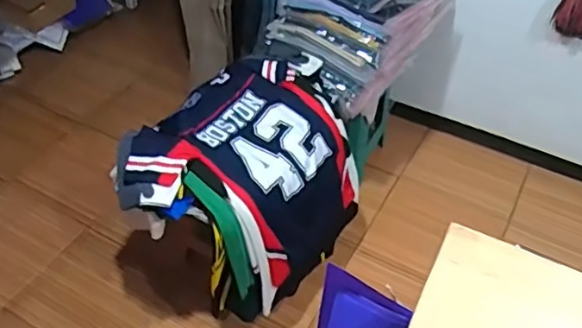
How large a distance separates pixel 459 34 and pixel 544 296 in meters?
1.594

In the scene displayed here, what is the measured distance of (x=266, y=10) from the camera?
2.142m

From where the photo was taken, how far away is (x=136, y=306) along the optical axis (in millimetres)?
1731

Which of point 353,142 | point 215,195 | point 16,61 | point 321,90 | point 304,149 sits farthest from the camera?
point 16,61

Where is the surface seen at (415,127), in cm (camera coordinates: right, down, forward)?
(47.7, -14.3, 240.1)

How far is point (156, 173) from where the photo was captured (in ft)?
4.655

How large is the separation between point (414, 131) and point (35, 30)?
158.5cm

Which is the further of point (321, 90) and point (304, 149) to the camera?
point (321, 90)

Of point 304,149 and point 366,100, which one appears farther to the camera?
point 366,100

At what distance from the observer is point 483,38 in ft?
6.834

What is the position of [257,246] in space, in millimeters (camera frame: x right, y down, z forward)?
(-82, 198, 1468)

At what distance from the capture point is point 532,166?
7.539ft

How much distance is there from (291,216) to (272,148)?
17.9cm

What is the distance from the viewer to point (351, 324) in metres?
0.761

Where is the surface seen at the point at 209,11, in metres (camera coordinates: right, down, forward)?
(-0.288, -0.535, 2.105)

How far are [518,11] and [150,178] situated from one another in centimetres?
130.3

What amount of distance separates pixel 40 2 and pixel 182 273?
4.502 feet

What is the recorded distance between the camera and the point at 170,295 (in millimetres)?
1819

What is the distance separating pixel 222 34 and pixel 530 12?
39.70 inches

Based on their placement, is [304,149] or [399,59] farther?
[399,59]

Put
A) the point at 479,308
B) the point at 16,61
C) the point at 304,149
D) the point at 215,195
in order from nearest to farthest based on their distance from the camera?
the point at 479,308, the point at 215,195, the point at 304,149, the point at 16,61

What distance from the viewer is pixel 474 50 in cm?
211.7

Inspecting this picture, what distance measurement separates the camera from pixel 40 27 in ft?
8.118
